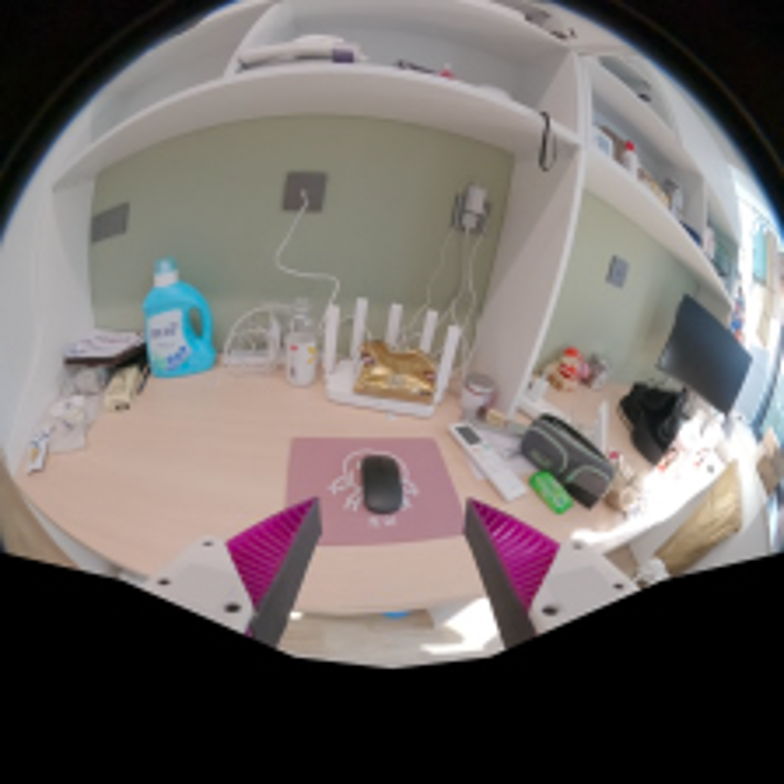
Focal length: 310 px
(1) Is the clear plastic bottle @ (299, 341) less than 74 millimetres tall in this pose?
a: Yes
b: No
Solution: b
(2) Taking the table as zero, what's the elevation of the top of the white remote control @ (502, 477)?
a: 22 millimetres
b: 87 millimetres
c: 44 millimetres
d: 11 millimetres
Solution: a
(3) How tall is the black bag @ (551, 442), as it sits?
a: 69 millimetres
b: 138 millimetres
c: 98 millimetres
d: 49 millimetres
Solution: c
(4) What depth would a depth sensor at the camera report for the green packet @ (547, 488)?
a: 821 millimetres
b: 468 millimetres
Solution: b
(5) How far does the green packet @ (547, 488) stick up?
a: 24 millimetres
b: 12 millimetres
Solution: a
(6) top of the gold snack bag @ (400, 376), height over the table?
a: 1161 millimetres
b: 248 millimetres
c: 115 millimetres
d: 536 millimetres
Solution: c
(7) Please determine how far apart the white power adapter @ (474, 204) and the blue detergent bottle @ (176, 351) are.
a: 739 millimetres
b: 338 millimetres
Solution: a
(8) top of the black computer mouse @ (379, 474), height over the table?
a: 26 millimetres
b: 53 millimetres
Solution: a
